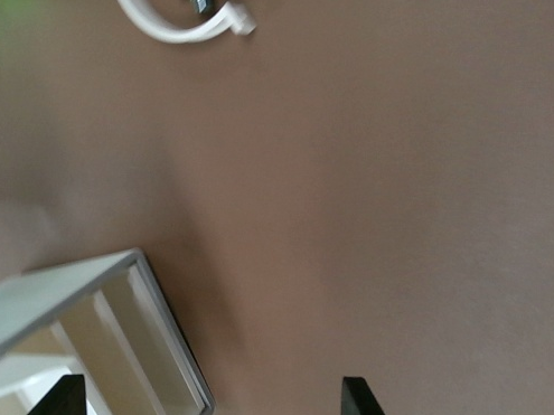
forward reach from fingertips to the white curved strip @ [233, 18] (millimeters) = 235
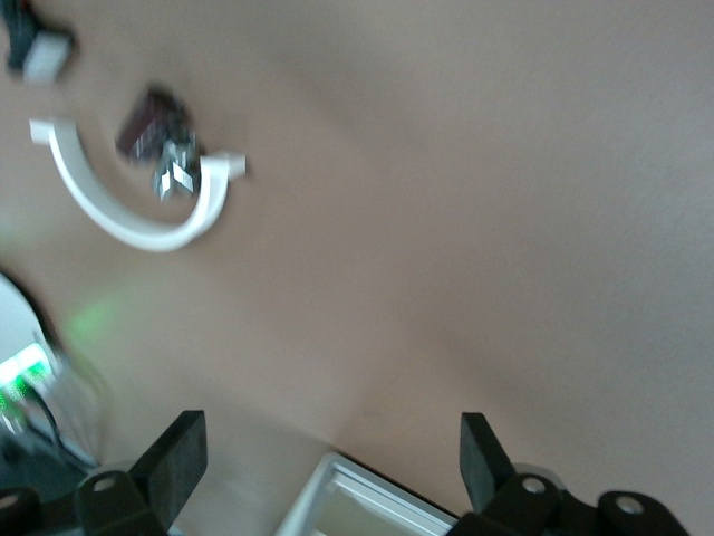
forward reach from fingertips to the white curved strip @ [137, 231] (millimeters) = 235
